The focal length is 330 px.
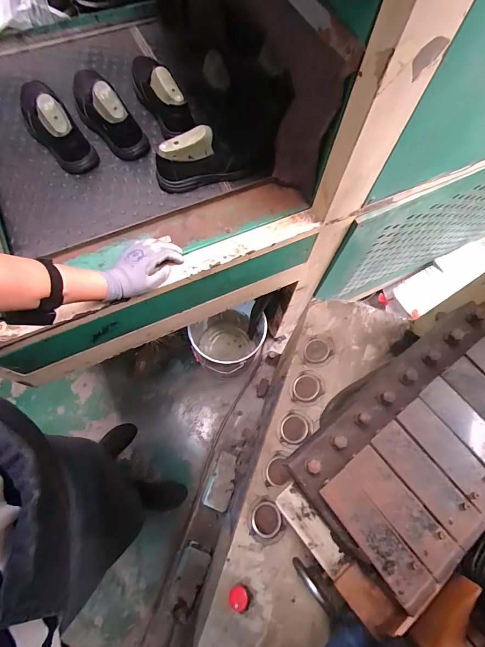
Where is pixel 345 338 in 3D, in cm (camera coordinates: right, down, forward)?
(26.4, 3.7, 83.5)

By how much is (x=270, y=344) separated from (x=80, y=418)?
0.907 meters

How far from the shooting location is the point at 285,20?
0.592 m

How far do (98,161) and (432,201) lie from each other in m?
0.867

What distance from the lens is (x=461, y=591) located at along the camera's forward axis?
1.303ft

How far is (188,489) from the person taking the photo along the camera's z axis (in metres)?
1.364

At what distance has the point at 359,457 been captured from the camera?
1.435 feet

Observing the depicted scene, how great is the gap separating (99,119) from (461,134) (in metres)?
0.819

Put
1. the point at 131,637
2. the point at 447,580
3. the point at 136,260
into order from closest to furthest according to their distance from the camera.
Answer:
the point at 447,580, the point at 136,260, the point at 131,637

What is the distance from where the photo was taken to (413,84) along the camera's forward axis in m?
0.473

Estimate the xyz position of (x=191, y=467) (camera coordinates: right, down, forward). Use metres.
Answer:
(-0.216, 0.613, 1.393)

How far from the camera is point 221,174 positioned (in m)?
0.754

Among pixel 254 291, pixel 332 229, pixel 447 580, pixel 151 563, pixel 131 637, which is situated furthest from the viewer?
pixel 151 563

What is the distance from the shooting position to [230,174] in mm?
771

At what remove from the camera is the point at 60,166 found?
0.794 metres

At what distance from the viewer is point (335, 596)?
0.531 metres

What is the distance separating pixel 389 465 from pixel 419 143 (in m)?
0.595

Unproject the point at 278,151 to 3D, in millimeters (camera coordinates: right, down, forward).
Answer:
(79, -371, 708)

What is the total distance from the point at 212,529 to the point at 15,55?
1695 millimetres

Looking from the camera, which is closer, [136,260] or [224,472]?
[136,260]

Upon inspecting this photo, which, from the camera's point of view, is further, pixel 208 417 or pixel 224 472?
pixel 208 417

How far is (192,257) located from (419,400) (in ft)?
1.586

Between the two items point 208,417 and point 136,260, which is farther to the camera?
point 208,417
